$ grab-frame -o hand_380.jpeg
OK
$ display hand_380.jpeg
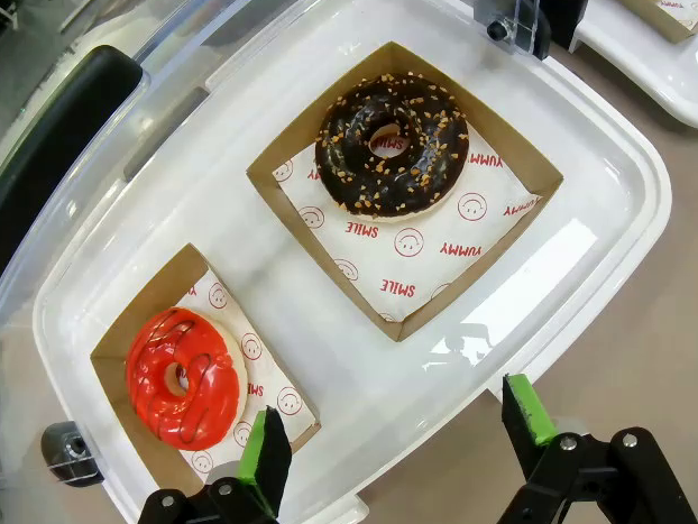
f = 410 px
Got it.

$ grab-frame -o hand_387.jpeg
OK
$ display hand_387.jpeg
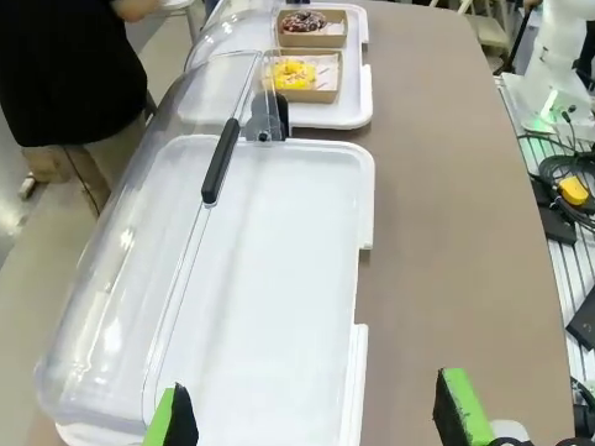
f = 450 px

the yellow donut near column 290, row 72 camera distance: 74.0 centimeters.
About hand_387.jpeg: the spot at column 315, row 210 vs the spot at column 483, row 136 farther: The spot at column 483, row 136.
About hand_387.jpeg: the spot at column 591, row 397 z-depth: 50.6 centimeters.
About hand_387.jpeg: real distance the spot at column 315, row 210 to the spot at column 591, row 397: 47.9 centimeters.
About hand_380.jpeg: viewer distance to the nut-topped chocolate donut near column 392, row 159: 22.7 centimeters.
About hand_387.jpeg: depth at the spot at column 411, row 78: 78.1 centimeters.
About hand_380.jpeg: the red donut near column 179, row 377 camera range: 25.0 centimeters.
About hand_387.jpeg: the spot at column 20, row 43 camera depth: 61.1 centimeters.
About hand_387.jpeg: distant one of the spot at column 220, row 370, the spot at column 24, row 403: The spot at column 24, row 403.
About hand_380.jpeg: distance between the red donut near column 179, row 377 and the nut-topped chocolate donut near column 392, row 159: 19.6 centimeters.
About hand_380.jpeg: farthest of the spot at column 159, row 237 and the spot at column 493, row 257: The spot at column 159, row 237.
